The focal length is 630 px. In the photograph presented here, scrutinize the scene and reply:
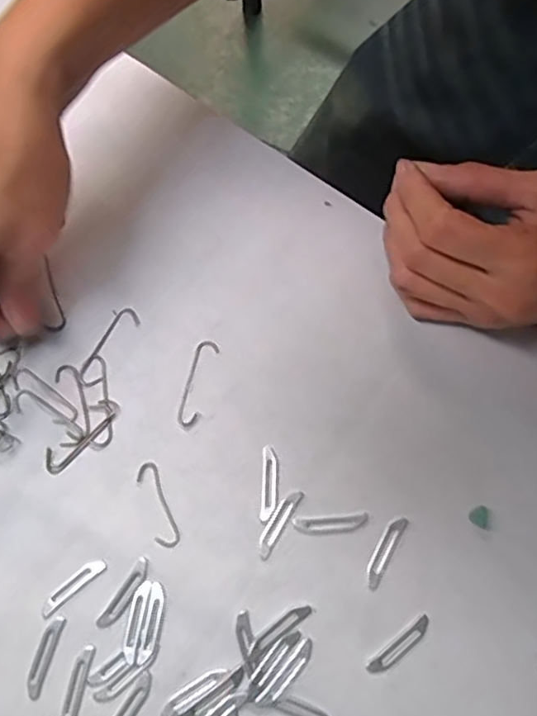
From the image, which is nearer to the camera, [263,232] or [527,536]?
[527,536]

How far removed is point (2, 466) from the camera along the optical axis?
311 mm

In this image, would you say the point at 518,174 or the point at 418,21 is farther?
the point at 418,21

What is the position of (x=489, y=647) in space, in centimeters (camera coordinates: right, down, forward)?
(9.6, 12.5, 29.1)

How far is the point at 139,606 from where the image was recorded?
0.978ft

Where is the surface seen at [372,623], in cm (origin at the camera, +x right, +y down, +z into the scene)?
(4.6, 11.7, 29.5)

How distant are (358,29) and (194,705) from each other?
125.8cm

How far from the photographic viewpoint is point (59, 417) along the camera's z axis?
31.4cm

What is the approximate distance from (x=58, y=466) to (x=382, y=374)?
0.17 metres

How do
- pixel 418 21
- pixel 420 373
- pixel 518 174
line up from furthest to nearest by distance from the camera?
pixel 418 21 > pixel 420 373 > pixel 518 174

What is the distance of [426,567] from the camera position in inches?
11.72

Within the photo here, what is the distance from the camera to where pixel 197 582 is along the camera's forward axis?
0.30m

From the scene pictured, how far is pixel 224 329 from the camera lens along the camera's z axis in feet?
1.05

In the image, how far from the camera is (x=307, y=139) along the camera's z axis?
23.62 inches

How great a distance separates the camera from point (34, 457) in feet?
1.02

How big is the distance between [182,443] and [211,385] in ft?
0.10

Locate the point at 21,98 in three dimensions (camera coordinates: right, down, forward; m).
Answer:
(-0.095, -0.100, 0.231)

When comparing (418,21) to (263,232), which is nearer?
(263,232)

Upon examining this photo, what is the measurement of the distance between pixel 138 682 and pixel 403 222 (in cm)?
23.7

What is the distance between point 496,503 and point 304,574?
3.73 inches

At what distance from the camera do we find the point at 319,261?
1.073 feet

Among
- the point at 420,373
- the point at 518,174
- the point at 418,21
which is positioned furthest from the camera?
the point at 418,21

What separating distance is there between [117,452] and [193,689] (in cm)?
10.9
